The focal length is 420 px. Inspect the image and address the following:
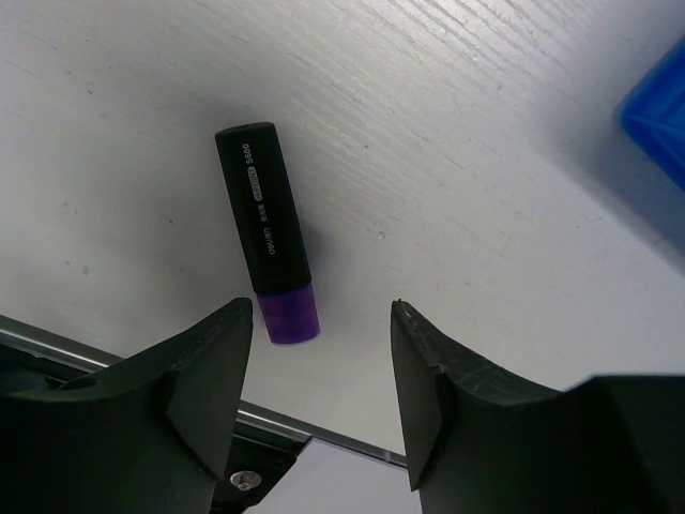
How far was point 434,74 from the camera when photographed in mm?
163

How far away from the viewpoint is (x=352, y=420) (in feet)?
0.877

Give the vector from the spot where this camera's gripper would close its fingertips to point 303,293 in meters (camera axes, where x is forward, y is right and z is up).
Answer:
(0.047, -0.009, 0.001)

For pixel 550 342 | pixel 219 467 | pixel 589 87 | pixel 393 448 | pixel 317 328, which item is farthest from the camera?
pixel 393 448

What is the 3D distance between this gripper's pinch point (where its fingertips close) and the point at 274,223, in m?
0.048

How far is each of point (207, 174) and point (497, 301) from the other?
0.159 metres

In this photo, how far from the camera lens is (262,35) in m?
0.153

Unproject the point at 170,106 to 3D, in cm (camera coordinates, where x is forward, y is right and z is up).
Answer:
(16.4, -6.4, 6.1)

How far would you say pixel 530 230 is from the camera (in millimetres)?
203

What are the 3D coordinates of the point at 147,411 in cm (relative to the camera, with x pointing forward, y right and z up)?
(7.0, -3.1, -2.5)

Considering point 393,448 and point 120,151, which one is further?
point 393,448

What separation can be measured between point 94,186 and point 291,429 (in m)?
0.182

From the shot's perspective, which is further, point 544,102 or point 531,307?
point 531,307

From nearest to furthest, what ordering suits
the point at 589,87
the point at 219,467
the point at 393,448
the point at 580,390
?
1. the point at 580,390
2. the point at 219,467
3. the point at 589,87
4. the point at 393,448

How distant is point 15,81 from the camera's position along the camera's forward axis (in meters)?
0.155

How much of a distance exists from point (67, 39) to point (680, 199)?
10.65 inches

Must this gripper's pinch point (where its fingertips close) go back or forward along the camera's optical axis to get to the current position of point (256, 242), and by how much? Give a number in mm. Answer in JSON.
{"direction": "forward", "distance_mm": 32}

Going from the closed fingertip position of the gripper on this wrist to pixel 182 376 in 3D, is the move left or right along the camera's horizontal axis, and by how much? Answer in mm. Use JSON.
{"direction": "left", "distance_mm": 25}

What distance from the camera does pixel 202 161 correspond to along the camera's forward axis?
175 mm

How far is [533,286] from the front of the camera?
8.68 inches

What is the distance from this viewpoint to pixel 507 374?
0.270 ft

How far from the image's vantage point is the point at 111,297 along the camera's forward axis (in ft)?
0.681

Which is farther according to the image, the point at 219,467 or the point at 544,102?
the point at 544,102

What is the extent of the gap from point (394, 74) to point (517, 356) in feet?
0.574

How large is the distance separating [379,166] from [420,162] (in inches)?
0.70

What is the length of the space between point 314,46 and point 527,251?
0.139 meters

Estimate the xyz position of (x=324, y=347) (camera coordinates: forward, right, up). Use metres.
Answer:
(0.233, -0.005, -0.048)
